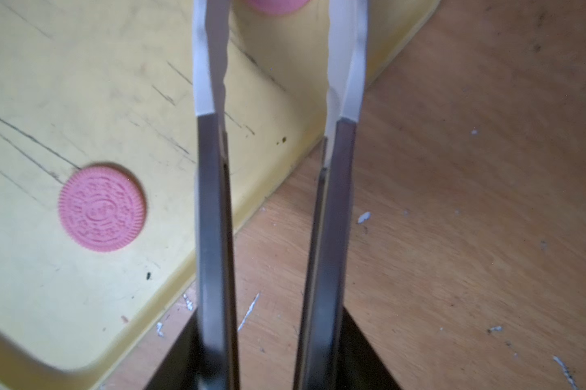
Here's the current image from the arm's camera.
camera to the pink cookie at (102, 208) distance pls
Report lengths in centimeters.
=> 14 centimeters
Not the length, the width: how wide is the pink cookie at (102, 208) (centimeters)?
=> 4 centimeters
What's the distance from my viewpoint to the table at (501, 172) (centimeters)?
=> 15 centimeters
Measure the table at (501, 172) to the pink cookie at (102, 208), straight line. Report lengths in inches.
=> 8 inches
